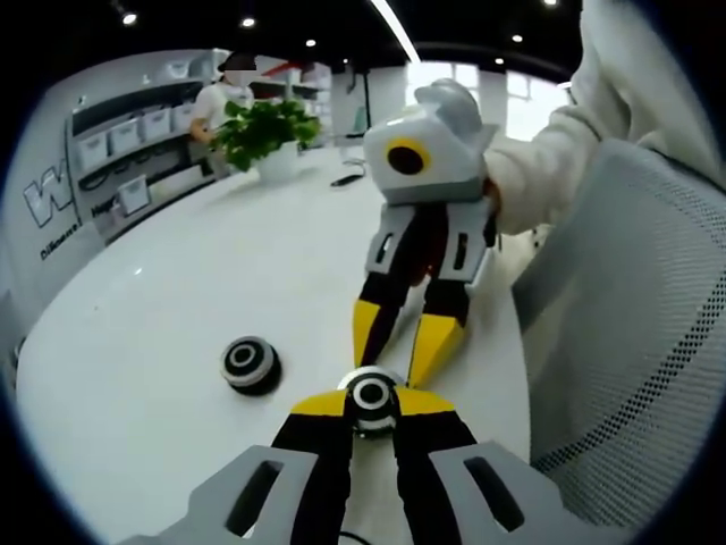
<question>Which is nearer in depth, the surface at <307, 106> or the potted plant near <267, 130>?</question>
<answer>potted plant near <267, 130></answer>
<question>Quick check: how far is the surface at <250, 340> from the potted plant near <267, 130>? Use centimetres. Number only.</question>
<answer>65.5</answer>
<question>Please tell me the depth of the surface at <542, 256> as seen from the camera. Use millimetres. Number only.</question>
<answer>196</answer>
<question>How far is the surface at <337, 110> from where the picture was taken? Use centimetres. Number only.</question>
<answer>423.6</answer>
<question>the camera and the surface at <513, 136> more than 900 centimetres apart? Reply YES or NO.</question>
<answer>NO</answer>
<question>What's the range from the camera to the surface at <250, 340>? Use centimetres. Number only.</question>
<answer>15.8</answer>
